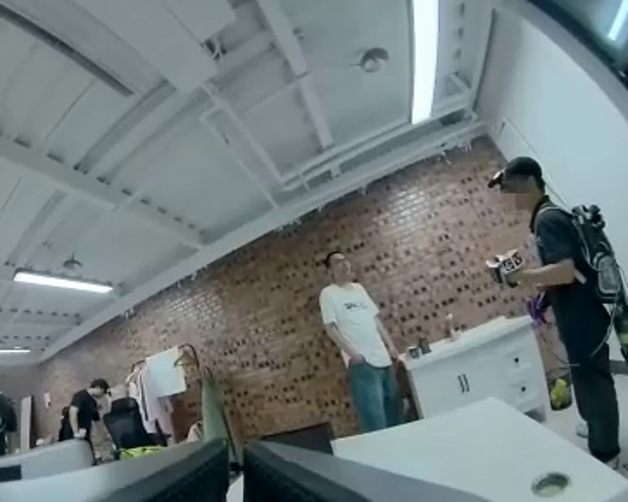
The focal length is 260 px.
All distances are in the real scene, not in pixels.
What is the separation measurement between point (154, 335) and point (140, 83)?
2924mm

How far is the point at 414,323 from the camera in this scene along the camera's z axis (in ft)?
7.500

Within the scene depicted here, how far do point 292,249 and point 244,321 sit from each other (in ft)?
3.039

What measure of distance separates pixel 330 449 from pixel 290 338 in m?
1.945

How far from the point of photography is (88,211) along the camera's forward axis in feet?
6.238

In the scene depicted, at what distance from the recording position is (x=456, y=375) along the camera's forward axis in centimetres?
169.0

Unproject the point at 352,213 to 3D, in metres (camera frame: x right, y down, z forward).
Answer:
(0.387, -0.378, 2.733)

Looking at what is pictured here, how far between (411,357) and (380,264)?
874 millimetres

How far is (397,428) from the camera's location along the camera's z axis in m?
0.715

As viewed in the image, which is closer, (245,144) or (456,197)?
(245,144)

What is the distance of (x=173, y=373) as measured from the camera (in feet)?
7.144

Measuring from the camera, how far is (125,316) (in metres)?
3.066

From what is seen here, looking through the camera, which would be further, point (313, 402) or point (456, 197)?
point (456, 197)

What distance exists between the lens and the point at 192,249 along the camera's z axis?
123.07 inches

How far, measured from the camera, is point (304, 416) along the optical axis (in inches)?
87.21

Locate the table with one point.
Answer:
[494, 435]

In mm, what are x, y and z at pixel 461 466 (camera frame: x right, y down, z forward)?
(330, 397, 408)

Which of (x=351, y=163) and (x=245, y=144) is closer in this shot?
(x=245, y=144)
